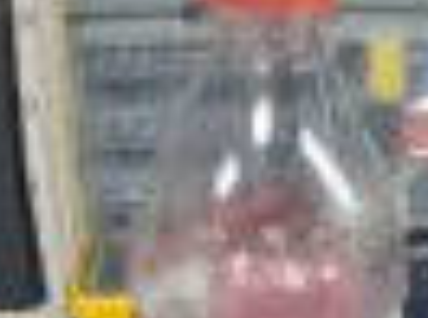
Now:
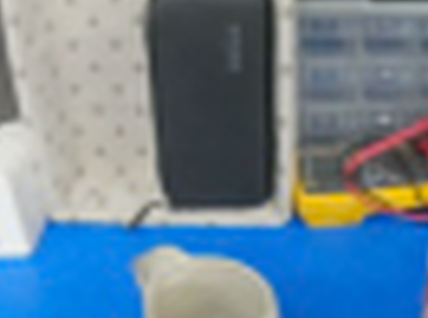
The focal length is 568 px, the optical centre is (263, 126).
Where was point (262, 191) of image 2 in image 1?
[30, 288]
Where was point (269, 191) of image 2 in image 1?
[38, 289]
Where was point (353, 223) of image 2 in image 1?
out of view
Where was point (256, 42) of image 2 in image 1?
out of view
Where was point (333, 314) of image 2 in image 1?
out of view
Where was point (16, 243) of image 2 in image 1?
out of view
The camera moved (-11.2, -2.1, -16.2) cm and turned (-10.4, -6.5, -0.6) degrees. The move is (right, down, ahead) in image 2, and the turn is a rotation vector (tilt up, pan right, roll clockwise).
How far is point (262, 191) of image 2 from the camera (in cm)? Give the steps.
Match in image 1: (30, 288)
Lens distortion: too large to triangulate
Estimated depth ≈ 52.2 cm
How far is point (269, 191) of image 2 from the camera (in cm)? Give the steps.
Match in image 1: (38, 289)
Lens distortion: too large to triangulate
Estimated depth ≈ 52.7 cm
